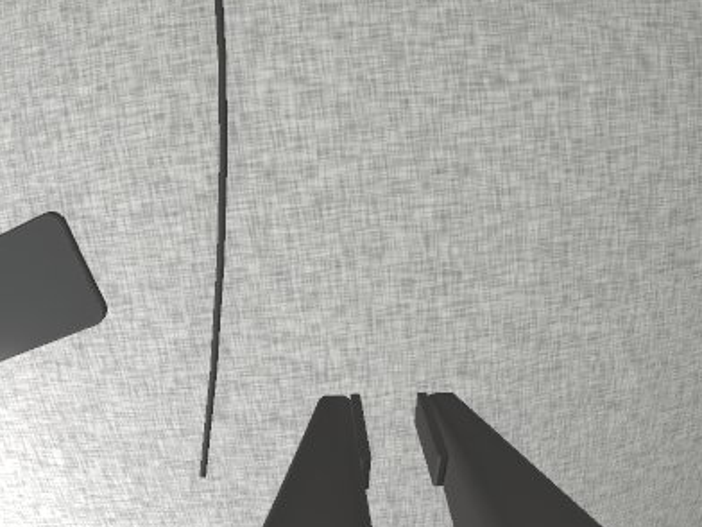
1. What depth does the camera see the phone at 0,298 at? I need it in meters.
~0.327 metres
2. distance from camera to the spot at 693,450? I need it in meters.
~0.421 metres
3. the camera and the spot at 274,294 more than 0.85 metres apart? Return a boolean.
False
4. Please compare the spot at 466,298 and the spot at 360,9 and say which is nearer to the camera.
The spot at 360,9
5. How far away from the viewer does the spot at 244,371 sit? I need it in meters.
~0.363 metres
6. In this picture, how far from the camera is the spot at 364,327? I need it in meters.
~0.360 metres
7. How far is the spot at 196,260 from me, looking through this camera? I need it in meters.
~0.339 metres
